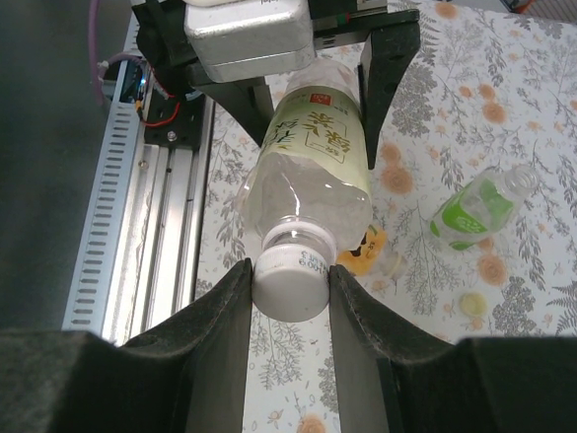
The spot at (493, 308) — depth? It's roughly 486 mm from the lens.
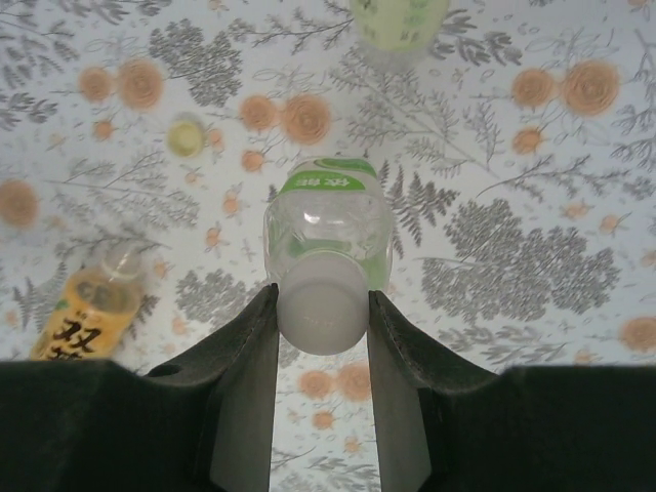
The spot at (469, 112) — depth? It's roughly 312 mm from the lens.
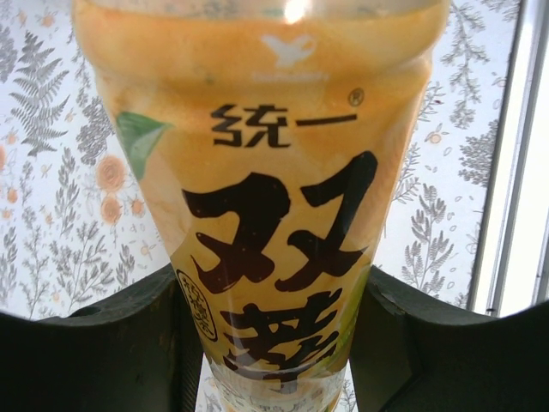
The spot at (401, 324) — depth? It's roughly 72 mm from the lens.
